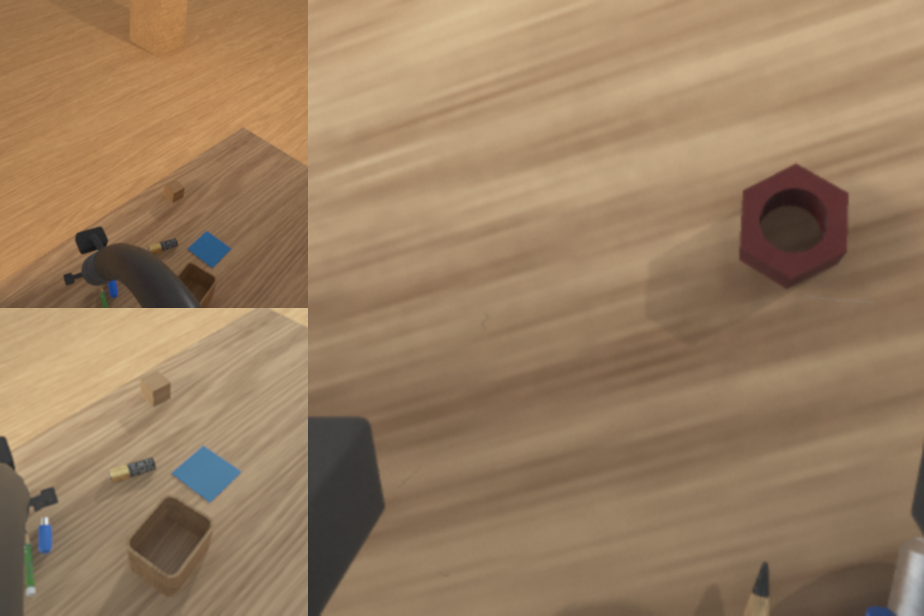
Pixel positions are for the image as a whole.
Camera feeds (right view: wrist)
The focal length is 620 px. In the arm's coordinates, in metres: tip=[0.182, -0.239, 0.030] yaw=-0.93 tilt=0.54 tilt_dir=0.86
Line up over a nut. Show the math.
Nut: at (797, 195)
Going straight down, the gripper lands at: (669, 453)
Error right in the picture ≈ 0.026 m
Error up in the picture ≈ 0.049 m
Picture right, in the arm's axes = (cos(yaw), sin(yaw)) = (cos(-0.93), sin(-0.93)) = (0.598, -0.802)
Picture up, in the arm's axes = (-sin(yaw), cos(yaw)) = (0.802, 0.598)
Move = error right · picture right + error up · picture up = 0.026 · (0.598, -0.802) + 0.049 · (0.802, 0.598) = (0.055, 0.008) m
New position = tip + move = (0.182, -0.239) + (0.055, 0.008) = (0.237, -0.231) m
Length of the move = √(0.055² + 0.008²) = 0.056 m
Lined up before moving (within 0.02 m)? 0.056 ≥ 0.02, so no
